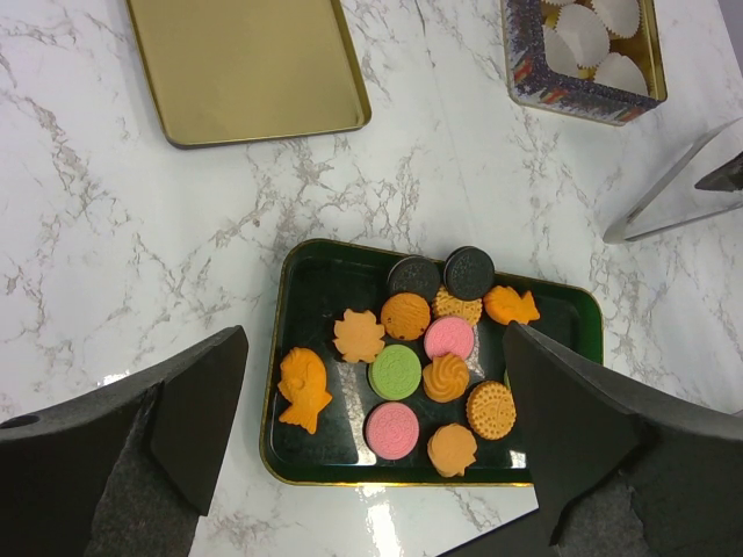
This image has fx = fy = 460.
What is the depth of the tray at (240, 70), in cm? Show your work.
True size ≈ 17.6 cm
Edges: (146, 75), (354, 53)
Size in the image = sqrt((354 - 146)^2 + (75 - 53)^2) = 209 px
Depth = focal length * true size / size in the image = 460 * 17.6 / 209 = 38.7 cm
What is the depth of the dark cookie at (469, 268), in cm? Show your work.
True size ≈ 4.5 cm
Edges: (469, 246), (469, 299)
Size in the image = 299 - 246 = 53 px
Depth = focal length * true size / size in the image = 460 * 4.5 / 53 = 39.1 cm
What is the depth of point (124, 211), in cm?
33.0
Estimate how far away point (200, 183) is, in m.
0.353
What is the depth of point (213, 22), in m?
0.378
